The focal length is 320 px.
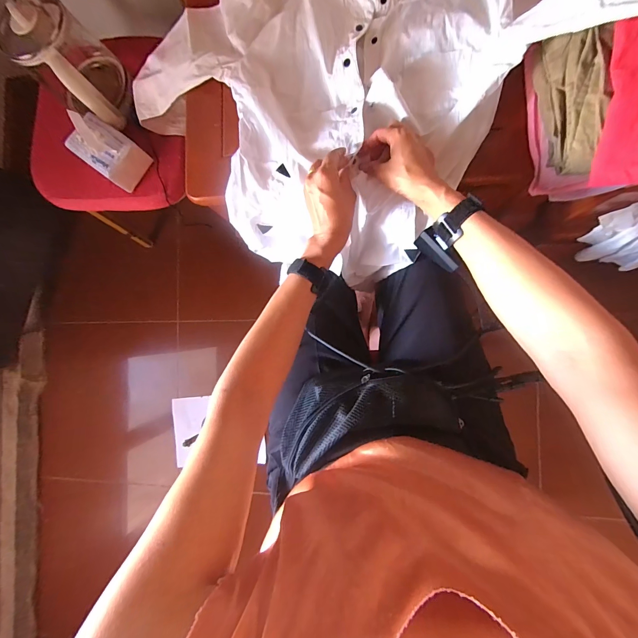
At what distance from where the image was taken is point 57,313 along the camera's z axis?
125.4cm

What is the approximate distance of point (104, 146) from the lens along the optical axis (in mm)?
648

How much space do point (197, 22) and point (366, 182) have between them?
419 millimetres

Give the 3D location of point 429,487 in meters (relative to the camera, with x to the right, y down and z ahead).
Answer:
(0.098, 0.149, 0.287)

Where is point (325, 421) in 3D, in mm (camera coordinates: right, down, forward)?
(8, 136, 431)

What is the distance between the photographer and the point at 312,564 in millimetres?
201

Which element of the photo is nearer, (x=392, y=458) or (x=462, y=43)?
(x=392, y=458)

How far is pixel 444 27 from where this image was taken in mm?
454

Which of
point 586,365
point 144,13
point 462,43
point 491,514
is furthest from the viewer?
point 144,13

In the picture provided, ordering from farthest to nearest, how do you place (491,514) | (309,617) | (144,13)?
(144,13), (491,514), (309,617)

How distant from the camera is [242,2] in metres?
0.508

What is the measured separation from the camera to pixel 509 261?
0.346m

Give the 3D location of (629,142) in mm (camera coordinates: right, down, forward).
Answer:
(324, -185, 338)

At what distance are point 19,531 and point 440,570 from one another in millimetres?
1528

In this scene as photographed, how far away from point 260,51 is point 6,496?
1.513 metres

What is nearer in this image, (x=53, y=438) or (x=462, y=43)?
(x=462, y=43)

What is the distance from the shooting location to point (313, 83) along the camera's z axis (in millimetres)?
508

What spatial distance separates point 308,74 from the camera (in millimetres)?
510

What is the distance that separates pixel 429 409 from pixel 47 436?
142.8 cm

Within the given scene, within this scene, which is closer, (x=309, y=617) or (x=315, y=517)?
(x=309, y=617)

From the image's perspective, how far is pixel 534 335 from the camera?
32.6 centimetres

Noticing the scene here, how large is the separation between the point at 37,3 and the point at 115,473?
1.547 m

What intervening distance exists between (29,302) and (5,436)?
0.471 metres
